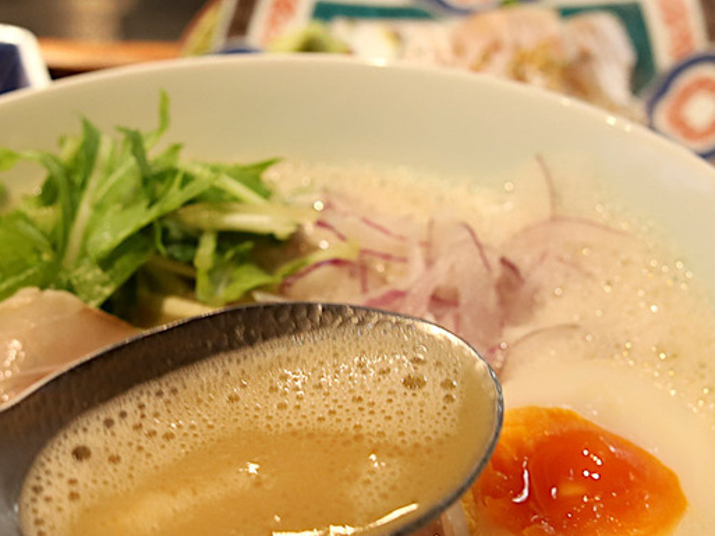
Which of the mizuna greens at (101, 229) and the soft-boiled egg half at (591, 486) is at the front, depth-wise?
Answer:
the soft-boiled egg half
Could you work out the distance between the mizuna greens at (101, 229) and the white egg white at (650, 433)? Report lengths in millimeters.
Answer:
111 mm
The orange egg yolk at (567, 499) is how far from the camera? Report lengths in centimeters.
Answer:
26.4 cm
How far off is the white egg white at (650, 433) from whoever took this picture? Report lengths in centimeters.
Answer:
27.6 cm
